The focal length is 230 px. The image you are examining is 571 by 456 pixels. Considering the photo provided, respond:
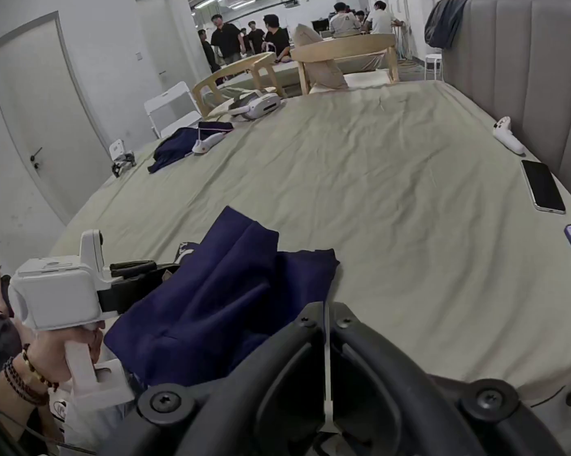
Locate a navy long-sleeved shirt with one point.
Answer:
(224,293)

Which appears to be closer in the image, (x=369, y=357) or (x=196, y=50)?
(x=369, y=357)

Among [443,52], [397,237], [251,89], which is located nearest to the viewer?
[397,237]

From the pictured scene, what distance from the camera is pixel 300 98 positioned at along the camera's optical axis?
0.963 meters

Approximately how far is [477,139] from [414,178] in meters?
0.245

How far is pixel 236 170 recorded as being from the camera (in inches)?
24.00

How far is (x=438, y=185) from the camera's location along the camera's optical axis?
13.69 inches

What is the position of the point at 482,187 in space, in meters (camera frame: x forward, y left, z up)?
(0.306, -0.350, 0.067)

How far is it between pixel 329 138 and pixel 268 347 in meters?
0.593

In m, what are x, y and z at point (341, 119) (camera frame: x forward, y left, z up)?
(0.652, -0.168, 0.338)

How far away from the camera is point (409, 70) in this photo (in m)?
2.656

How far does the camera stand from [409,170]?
398 mm

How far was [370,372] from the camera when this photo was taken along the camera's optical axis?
6.2 cm

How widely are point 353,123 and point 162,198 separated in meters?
0.620

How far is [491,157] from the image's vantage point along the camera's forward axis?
1.117 feet

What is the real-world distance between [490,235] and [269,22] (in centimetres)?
372.7

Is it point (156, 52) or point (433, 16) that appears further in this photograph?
point (156, 52)

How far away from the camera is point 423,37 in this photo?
2234 millimetres
